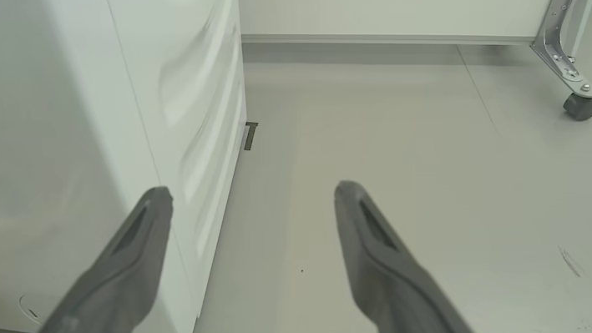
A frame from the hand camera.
(1) Estimate how far the black caster @ (x=584, y=107) lies from the metal bracket @ (x=559, y=22) in the physical scene. Answer in mm.
Solution: around 192 millimetres
(2) Which is at less depth: point (x=371, y=137) or point (x=29, y=106)?
Solution: point (x=29, y=106)
(3) I want the one farther from the camera, point (x=3, y=104) or the metal bracket @ (x=559, y=22).
Solution: the metal bracket @ (x=559, y=22)
(4) How far off is point (x=29, y=106) from point (x=139, y=160)? Answer in mm.
Solution: around 81 millimetres
(5) Which of point (x=42, y=30) or the black caster @ (x=584, y=107) is the shorter distance from the camera?
Solution: point (x=42, y=30)
(6) How far off is point (x=100, y=169) from whoever took this picture? Answer in mm.
Solution: around 240 millimetres
